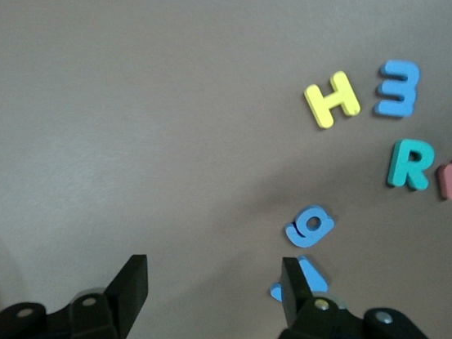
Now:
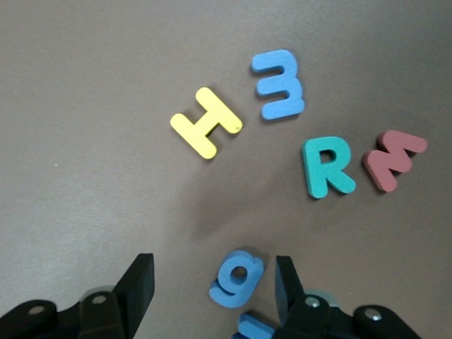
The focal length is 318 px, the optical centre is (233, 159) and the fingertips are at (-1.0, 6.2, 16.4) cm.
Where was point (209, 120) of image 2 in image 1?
[336, 98]
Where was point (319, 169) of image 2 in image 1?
[404, 164]
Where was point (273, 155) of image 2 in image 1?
[372, 141]
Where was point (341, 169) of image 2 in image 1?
[421, 170]
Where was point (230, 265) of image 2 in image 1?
[309, 213]
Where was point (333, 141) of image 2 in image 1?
[424, 146]
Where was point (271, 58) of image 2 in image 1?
[401, 66]
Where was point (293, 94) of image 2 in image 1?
[407, 100]
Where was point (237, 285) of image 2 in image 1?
[309, 230]
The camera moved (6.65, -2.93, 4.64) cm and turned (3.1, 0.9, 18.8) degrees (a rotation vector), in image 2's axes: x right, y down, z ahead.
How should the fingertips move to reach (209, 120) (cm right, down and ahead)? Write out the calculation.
Same point in image 1: (336, 98)
Lens distortion: small
Without the rotation = (336, 98) rotated by (-3.1, -0.9, -18.8) degrees = (308, 87)
Disparity in x = 308 - 209 = 99 px
Pixels from centre = 308 - 233 = 75 px
Depth = (focal length * move right - pixels from centre * move ahead) / disparity = (318 * 6.65 - 75 * 4.64) / 99 = (2114.7 - 348) / 99 = 1766.7 / 99 = 17.8 cm
Right of the camera = (x - centre x) * depth / focal length = (209 - 233) * 17.8 / 318 = -1.3 cm
Down from the camera = (y - centre y) * depth / focal length = (120 - 159) * 17.8 / 318 = -2.2 cm
Offset = (right, down, depth) - fingertips = (-1.3, -2.2, 17.8) - (-1.0, 6.2, 16.4) = (-0.3, -8.4, 1.4) cm
Between the fingers? no
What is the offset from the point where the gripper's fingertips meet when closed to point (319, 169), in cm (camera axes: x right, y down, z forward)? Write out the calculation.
Same point in image 1: (404, 164)
Lens distortion: small
Without the rotation = (404, 164) rotated by (-3.1, -0.9, -18.8) degrees = (393, 127)
Disparity in x = 393 - 319 = 74 px
Pixels from centre = 393 - 233 = 160 px
Depth = (focal length * move right - pixels from centre * move ahead) / disparity = (318 * 6.65 - 160 * 4.64) / 74 = (2114.7 - 742.4) / 74 = 1372.3 / 74 = 18.5 cm
Right of the camera = (x - centre x) * depth / focal length = (319 - 233) * 18.5 / 318 = 5.0 cm
Down from the camera = (y - centre y) * depth / focal length = (169 - 159) * 18.5 / 318 = 0.6 cm
Offset = (right, down, depth) - fingertips = (5.0, 0.6, 18.5) - (-1.0, 6.2, 16.4) = (6.0, -5.6, 2.1) cm
Between the fingers? no
